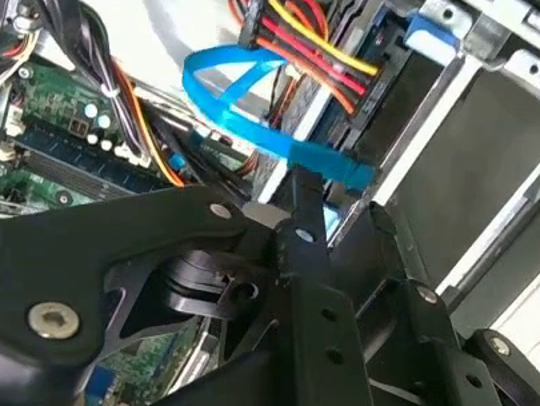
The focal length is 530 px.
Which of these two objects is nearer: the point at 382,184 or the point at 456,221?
the point at 382,184

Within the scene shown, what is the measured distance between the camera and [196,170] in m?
0.29

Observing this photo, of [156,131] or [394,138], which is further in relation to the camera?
[156,131]

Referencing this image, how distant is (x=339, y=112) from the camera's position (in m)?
0.20

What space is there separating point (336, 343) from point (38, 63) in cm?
30.7

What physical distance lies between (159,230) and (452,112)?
0.28 metres

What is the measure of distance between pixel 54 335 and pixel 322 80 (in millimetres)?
140

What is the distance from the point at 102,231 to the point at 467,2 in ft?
0.45

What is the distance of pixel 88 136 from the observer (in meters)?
0.34

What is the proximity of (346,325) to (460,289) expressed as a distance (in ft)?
0.44

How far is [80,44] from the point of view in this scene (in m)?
0.26

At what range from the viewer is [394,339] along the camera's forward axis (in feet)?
0.36

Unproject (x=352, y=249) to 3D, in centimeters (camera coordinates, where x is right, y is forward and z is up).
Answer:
(2.3, 14.4, -1.3)

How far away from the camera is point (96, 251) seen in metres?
0.08

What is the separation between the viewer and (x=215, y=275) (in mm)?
107

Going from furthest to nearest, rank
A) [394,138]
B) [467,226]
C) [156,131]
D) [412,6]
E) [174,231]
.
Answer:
[156,131]
[467,226]
[394,138]
[412,6]
[174,231]

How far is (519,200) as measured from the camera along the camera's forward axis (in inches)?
7.40

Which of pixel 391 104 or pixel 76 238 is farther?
pixel 391 104

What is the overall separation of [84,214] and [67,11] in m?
0.16

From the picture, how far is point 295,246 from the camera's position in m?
0.11

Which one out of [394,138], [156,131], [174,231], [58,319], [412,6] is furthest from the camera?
[156,131]

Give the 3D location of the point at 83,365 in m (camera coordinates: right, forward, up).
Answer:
(-0.023, 0.065, -0.020)

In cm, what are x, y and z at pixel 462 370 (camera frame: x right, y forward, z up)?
(3.4, 9.0, -2.9)
